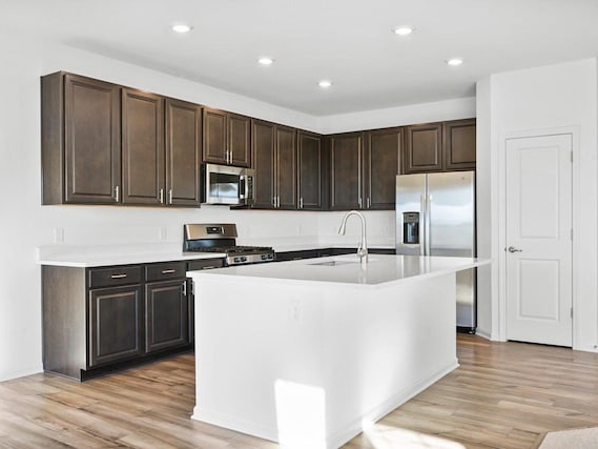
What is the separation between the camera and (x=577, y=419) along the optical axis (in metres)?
3.11

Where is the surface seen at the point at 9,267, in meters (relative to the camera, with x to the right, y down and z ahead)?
(-2.13, 0.32, 4.02)

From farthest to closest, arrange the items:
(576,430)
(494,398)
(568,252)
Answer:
(568,252), (494,398), (576,430)

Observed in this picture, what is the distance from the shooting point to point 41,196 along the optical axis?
4.21 meters

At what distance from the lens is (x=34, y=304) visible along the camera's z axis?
13.7 feet

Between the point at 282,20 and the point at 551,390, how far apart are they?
3.13 meters

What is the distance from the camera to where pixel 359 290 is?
271cm

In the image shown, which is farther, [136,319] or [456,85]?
[456,85]

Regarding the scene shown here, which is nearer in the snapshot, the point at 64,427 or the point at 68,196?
the point at 64,427

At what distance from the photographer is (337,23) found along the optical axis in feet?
12.6

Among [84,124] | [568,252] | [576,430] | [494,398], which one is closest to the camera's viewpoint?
[576,430]

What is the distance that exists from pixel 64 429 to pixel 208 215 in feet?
9.58

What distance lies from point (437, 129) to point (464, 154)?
413 millimetres

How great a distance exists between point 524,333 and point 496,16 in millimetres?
2924

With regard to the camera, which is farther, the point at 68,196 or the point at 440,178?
the point at 440,178

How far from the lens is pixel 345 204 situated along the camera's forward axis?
6.82m

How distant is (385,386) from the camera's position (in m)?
3.24

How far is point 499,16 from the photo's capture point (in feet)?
12.2

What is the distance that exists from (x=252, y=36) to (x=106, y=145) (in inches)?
56.6

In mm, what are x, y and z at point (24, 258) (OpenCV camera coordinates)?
(-2069, 254, 4108)

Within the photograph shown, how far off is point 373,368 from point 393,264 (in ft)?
2.67

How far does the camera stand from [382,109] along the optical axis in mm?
6811

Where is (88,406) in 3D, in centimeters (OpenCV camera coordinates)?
(-131, 114, 340)
